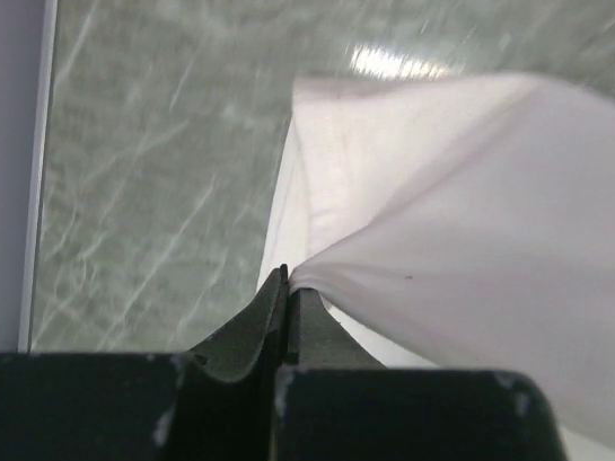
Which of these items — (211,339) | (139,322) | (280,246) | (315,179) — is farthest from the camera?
(139,322)

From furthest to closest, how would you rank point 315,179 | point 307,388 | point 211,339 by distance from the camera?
point 315,179 > point 211,339 > point 307,388

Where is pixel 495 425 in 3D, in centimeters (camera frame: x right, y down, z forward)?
(1.3, 1.4, 3.1)

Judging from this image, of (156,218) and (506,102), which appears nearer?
(506,102)

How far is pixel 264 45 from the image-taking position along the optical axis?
228mm

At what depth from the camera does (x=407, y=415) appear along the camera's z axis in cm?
3.1

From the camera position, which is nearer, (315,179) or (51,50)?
(315,179)

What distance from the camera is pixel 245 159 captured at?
24.7 cm

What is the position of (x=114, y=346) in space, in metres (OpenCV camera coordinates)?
(-0.140, 0.084, 0.320)

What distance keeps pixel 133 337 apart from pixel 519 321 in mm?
247

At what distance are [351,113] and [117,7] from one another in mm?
156

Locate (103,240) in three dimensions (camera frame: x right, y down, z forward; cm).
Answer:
(-13.9, 0.7, 30.1)

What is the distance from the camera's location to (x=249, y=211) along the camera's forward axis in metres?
0.253

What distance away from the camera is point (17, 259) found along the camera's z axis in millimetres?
360

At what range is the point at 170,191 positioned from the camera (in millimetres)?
271

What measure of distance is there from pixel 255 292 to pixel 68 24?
203 mm

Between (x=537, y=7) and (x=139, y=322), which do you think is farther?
(x=139, y=322)

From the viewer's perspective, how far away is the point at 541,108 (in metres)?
0.185

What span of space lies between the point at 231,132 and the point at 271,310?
0.162m

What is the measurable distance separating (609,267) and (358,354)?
15.8cm

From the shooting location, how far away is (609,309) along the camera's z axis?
189 mm

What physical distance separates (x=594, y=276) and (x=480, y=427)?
0.193 metres

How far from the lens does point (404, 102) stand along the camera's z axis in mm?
207
